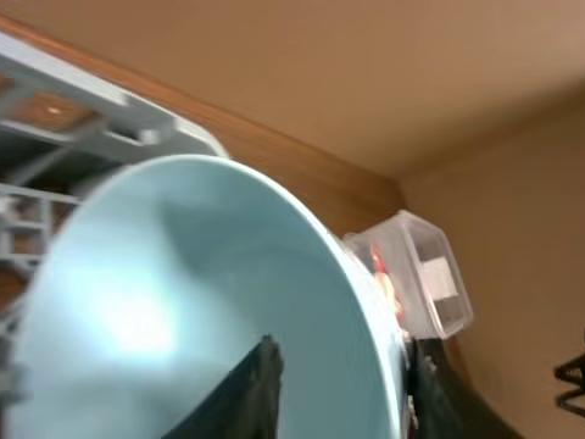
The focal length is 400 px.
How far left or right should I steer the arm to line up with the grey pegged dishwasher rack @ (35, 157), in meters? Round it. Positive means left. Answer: 0.15
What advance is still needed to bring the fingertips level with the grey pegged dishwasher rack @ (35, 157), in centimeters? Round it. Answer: 11
